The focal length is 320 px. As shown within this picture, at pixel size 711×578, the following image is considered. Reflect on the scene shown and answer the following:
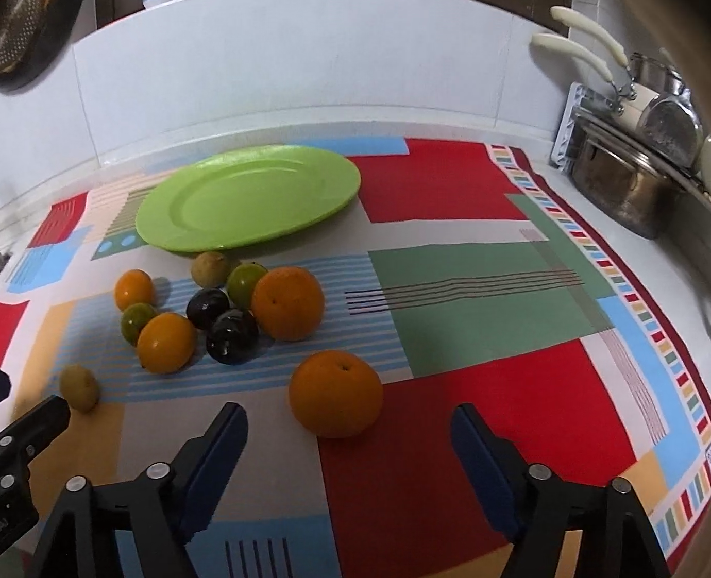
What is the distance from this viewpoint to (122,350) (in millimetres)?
164

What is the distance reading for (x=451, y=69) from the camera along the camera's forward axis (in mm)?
344

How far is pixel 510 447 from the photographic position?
7.6 centimetres

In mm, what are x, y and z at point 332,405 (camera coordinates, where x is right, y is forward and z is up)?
(-9, 122, -47)

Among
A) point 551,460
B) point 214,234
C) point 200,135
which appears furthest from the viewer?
point 200,135

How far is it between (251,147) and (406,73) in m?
0.22

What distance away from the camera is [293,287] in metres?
0.16

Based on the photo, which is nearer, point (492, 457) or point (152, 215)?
point (492, 457)

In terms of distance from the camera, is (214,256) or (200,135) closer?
(214,256)

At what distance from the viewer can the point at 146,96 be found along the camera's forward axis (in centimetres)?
27.9

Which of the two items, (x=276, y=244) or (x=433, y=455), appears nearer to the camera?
(x=433, y=455)

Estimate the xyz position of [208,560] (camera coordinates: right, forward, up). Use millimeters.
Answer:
(-64, 88, -116)

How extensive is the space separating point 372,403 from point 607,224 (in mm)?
414

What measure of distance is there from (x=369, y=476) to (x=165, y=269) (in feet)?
0.69

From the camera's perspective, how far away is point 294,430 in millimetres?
139

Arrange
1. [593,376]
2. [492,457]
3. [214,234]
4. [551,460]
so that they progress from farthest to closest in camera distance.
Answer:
[214,234]
[593,376]
[551,460]
[492,457]

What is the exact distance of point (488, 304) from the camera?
0.20 metres

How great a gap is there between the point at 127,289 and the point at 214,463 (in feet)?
0.51

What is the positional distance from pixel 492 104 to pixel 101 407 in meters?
0.56

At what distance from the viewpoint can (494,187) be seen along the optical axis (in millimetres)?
342

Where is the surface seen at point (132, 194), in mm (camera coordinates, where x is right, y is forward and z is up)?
(-279, 316, 126)

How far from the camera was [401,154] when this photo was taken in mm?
376

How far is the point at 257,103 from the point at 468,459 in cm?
41.4
